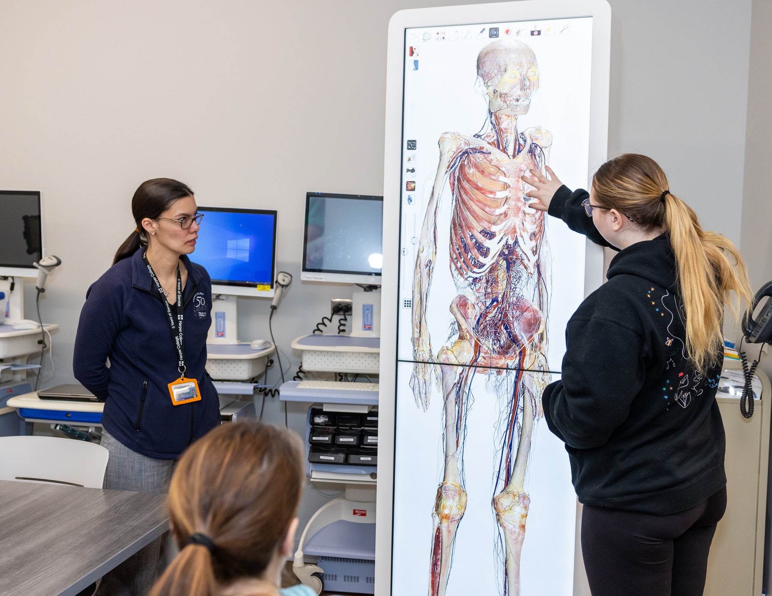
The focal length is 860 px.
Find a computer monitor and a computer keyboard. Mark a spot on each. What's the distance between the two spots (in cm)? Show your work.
Computer monitor: pixel (343, 238), depth: about 323.0 cm
Computer keyboard: pixel (337, 386), depth: about 301.1 cm
Difference across the image: about 53.1 cm
Depth difference = 323.0 - 301.1 = 21.9 cm
Total distance = sqrt(difference across the image^2 + depth difference^2) = sqrt(53.1^2 + 21.9^2) = 57.4 cm
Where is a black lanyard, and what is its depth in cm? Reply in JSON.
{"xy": [168, 313], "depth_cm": 244.9}
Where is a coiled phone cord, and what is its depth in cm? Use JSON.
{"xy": [748, 382], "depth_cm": 270.8}
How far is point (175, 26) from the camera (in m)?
3.569
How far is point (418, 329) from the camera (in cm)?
246.4
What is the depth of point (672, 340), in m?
1.880
